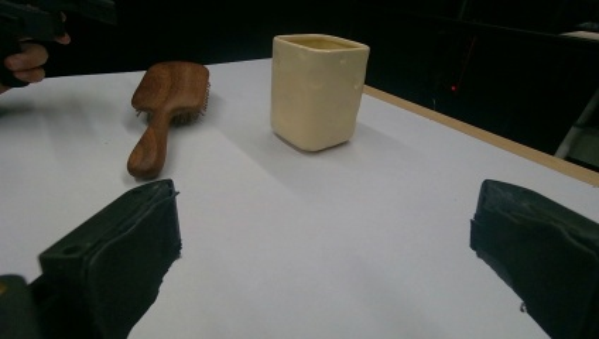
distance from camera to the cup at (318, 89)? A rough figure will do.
30 cm
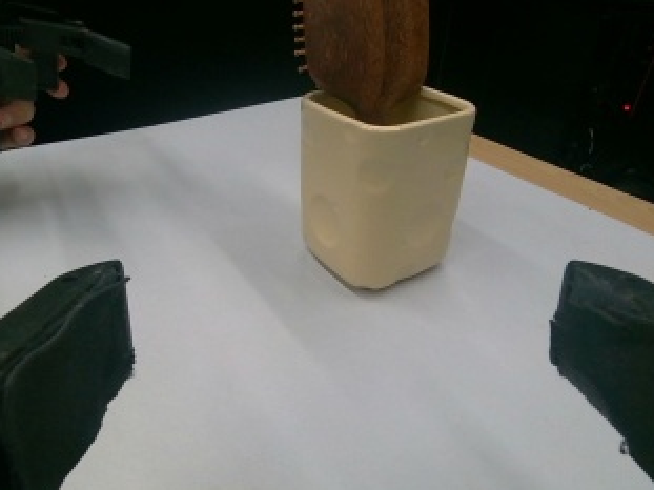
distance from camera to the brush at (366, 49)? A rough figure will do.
26 cm
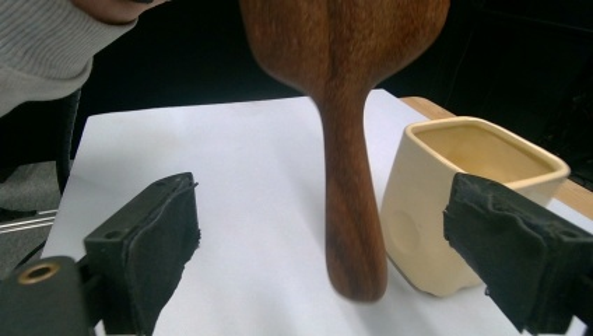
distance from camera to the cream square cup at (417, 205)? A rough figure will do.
21 cm
